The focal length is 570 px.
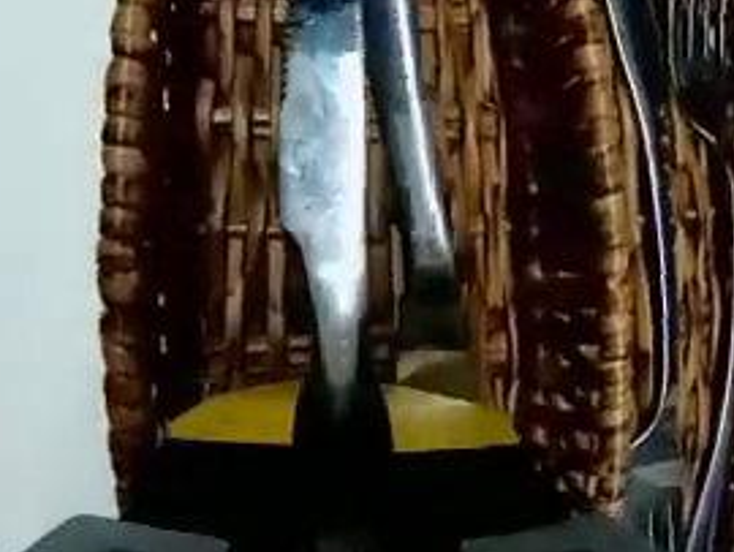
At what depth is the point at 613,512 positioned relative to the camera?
10.0cm

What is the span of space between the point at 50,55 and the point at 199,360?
8.8cm

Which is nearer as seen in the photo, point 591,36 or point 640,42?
point 591,36

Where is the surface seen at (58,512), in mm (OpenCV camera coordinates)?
(-78, 67, 127)

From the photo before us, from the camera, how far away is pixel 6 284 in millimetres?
126

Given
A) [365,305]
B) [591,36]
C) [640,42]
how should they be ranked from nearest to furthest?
[591,36] < [365,305] < [640,42]

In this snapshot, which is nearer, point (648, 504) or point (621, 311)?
point (621, 311)

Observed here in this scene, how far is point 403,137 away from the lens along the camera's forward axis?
0.420 ft

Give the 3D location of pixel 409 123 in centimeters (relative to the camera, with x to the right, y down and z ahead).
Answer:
(1.0, -3.5, 12.8)

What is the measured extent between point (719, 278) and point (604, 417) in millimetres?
73

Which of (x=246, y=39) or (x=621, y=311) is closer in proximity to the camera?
(x=621, y=311)

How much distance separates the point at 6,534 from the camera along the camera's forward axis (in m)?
0.125

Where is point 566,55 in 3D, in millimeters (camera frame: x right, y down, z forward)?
(41, -42, 104)

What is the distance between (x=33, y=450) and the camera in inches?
4.98

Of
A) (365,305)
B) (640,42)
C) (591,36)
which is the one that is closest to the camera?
(591,36)

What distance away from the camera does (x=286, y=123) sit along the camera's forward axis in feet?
0.389

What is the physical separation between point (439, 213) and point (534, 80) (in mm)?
37

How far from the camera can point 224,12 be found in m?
0.128

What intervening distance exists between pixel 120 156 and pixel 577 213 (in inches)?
3.31

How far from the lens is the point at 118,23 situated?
0.083m

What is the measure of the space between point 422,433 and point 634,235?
0.270ft

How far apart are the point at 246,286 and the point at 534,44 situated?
8.5 cm

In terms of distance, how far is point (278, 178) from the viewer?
131 mm
